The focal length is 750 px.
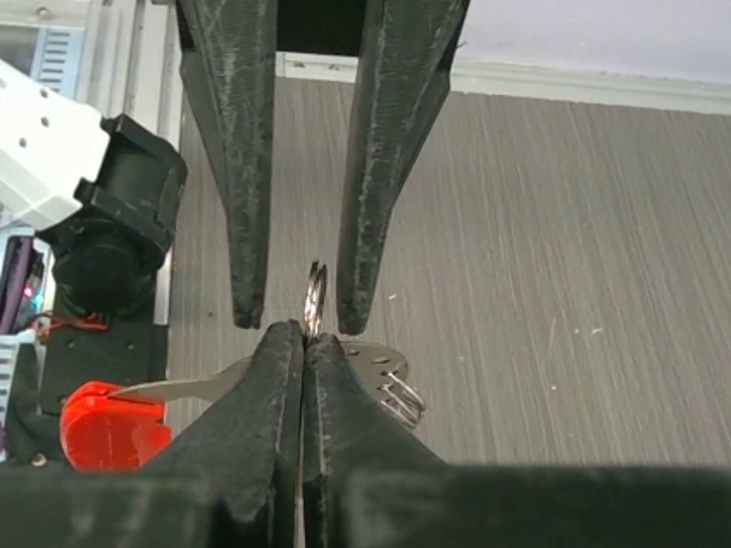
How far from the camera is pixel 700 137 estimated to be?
739 mm

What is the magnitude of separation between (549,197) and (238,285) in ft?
1.814

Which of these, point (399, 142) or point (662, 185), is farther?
point (662, 185)

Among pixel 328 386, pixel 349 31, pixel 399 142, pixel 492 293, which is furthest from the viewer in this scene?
pixel 492 293

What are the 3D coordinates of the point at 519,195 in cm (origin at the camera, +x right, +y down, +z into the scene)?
(13.3, -6.8, 65.6)

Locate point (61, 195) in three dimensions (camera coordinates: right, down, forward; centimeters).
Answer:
(-16.1, -4.2, 38.4)

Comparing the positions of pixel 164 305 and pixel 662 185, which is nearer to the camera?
pixel 164 305

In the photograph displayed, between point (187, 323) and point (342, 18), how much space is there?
0.389 meters

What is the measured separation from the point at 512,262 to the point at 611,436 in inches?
6.04

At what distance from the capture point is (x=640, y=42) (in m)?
0.782

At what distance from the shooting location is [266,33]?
0.134 m

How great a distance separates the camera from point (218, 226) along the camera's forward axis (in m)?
0.577

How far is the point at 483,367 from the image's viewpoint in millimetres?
566

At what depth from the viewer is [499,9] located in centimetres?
72.9

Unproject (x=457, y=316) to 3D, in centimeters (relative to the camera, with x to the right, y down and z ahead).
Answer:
(7.0, 3.2, 58.4)

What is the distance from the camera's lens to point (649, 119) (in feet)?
2.418

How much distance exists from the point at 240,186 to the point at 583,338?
50.2 cm

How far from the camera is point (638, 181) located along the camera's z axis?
2.270 feet

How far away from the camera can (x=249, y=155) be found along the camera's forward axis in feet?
0.451

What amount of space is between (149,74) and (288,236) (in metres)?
0.198

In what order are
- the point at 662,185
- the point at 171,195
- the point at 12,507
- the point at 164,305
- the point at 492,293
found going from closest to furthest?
1. the point at 12,507
2. the point at 171,195
3. the point at 164,305
4. the point at 492,293
5. the point at 662,185

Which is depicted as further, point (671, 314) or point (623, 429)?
point (671, 314)

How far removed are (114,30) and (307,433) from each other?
0.640 metres
